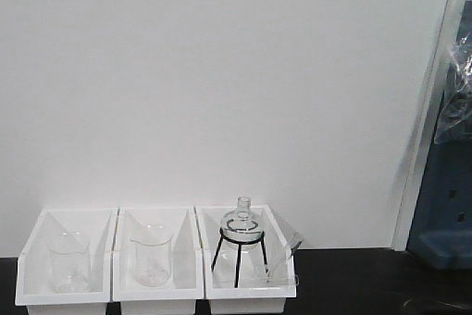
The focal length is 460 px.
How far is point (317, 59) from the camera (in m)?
0.85
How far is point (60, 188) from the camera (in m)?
0.92
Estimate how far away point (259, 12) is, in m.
0.81
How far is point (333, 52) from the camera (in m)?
0.85
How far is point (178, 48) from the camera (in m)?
0.82
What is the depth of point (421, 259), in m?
0.95
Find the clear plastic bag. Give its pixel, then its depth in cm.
(451, 127), 81.7 cm
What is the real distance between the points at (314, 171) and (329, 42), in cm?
25.1
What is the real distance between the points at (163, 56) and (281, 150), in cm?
29.7
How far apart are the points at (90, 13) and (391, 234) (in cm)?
77.6
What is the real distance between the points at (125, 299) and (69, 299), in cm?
9.2
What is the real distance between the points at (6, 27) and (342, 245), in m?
0.81
